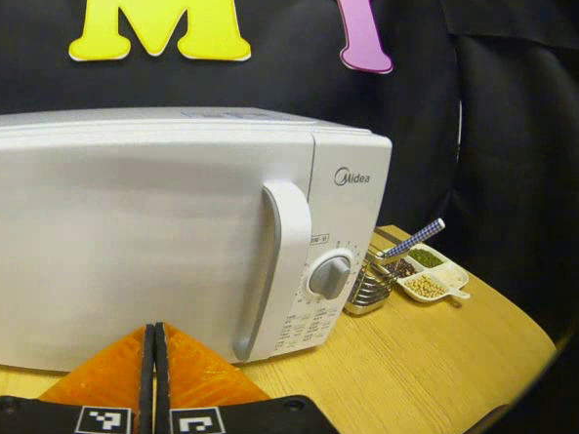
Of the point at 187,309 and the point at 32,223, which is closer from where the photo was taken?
the point at 32,223

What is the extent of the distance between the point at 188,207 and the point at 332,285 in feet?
0.46

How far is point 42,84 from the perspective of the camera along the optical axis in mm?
344

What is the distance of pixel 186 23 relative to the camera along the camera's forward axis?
0.43 meters

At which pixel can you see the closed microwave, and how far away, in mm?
(87,245), 138 mm

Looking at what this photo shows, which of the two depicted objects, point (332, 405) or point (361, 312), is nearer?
point (332, 405)

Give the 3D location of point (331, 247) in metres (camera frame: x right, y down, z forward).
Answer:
(0.032, 0.025, 0.231)

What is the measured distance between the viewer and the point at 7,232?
0.370 ft

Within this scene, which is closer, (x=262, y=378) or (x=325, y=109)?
(x=262, y=378)

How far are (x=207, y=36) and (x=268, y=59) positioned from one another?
126 mm

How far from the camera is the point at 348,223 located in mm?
227

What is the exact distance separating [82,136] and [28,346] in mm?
190

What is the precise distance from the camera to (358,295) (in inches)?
15.35

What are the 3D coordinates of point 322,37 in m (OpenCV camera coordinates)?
(0.109, -0.410, 0.562)

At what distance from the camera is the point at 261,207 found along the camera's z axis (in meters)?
0.18

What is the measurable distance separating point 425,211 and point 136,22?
898 millimetres

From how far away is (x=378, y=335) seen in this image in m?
0.36

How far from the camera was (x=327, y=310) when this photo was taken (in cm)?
27.8
